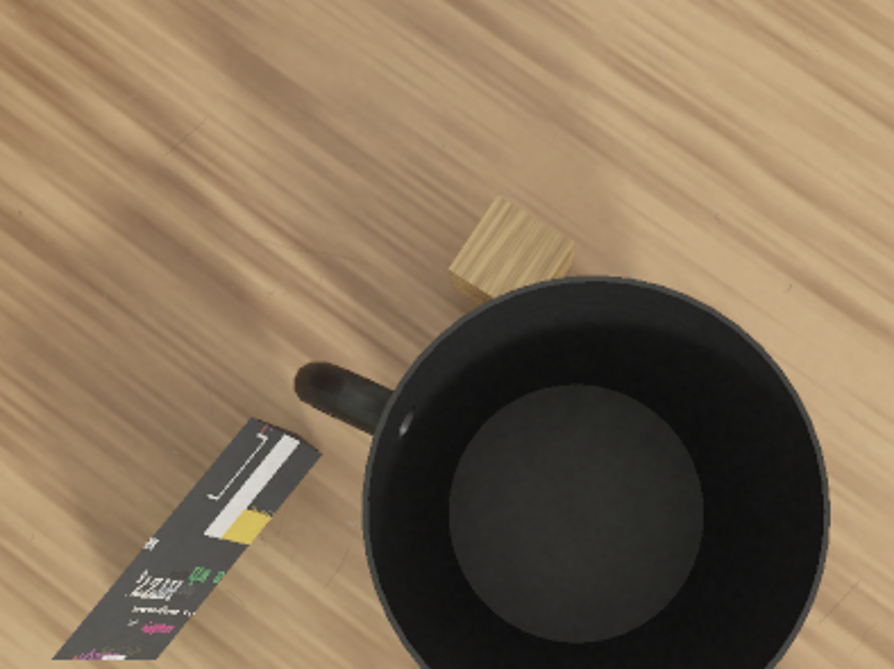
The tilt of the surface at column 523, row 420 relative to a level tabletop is 0°.
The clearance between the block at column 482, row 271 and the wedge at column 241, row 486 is 6.3 centimeters.
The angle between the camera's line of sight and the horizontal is 79°.
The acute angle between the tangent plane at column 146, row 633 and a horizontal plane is 79°.
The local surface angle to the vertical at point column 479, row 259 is 90°.
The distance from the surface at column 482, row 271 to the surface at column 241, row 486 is 8.7 centimeters.
